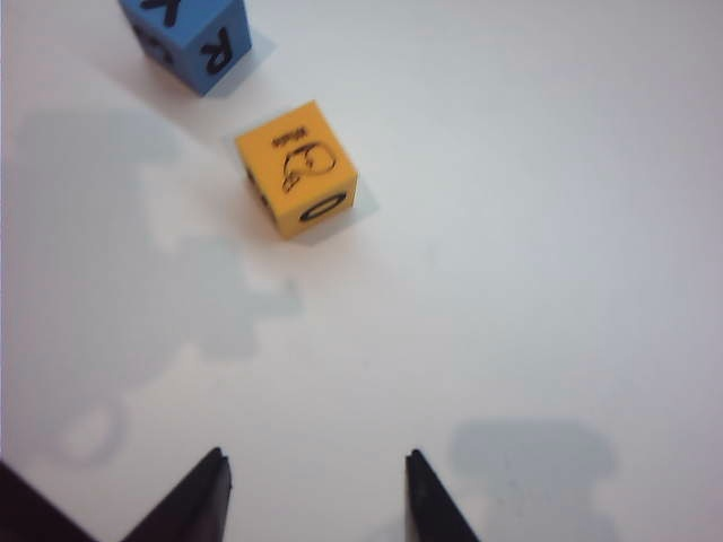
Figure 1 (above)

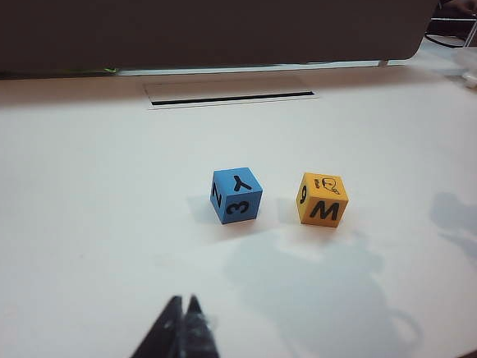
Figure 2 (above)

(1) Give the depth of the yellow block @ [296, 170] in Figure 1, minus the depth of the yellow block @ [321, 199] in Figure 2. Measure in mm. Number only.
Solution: -200
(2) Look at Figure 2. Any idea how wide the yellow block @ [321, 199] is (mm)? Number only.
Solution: 68
